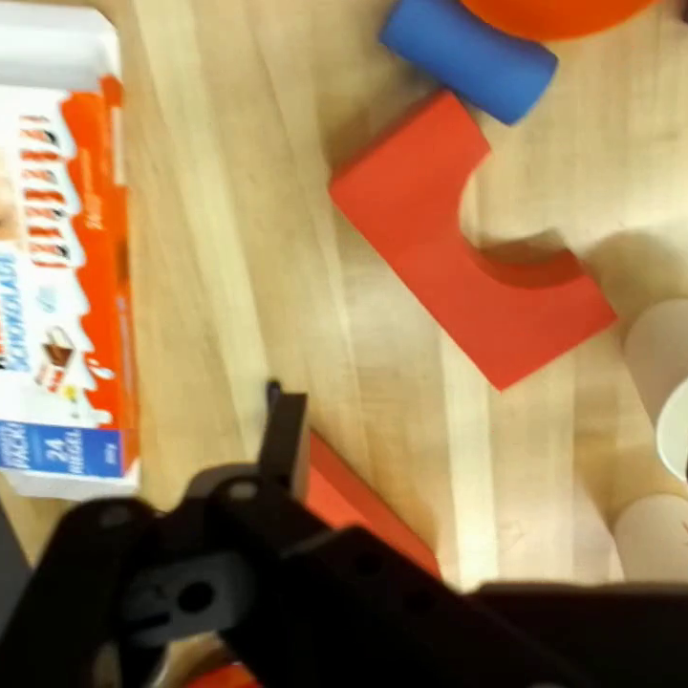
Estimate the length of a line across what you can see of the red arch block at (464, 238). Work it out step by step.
True size ≈ 14.7 cm
Opposite edges: (385, 136), (556, 355)
Size in pixels = sqrt((556 - 385)^2 + (355 - 136)^2) = 278 px
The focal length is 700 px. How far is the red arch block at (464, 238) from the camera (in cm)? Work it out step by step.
Depth = focal length * true size / size in pixels = 700 * 14.7 / 278 = 37.0 cm
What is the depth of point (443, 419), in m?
0.439
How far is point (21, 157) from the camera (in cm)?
34.1
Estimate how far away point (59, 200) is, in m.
0.351
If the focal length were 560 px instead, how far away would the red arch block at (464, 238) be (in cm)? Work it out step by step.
Depth = focal length * true size / size in pixels = 560 * 14.7 / 278 = 29.6 cm
